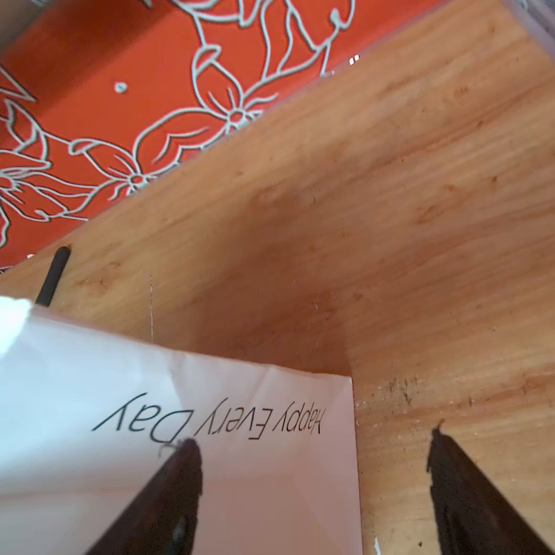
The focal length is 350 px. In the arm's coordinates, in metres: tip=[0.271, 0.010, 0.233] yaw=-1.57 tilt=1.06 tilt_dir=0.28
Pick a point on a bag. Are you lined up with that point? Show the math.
Bag: pixel (7, 420)
Spot straight below the gripper: (447, 472)
Gap right in the image ≈ -0.099 m
Gap up in the image ≈ 0.009 m
Image right, in the arm's axes = (cos(yaw), sin(yaw)) = (cos(-1.57), sin(-1.57)) = (0.001, -1.000)
Image up, in the arm's axes = (-sin(yaw), cos(yaw)) = (1.000, 0.001)
Move = gap right * image right + gap up * image up = -0.099 * (0.001, -1.000) + 0.009 * (1.000, 0.001) = (0.009, 0.099) m
Target = tip + move = (0.271, 0.010) + (0.009, 0.099) = (0.280, 0.109) m
Length of the move = sqrt(0.009^2 + 0.099^2) = 0.099 m
Lined up (within 0.02 m)? 0.099 >= 0.02, so no
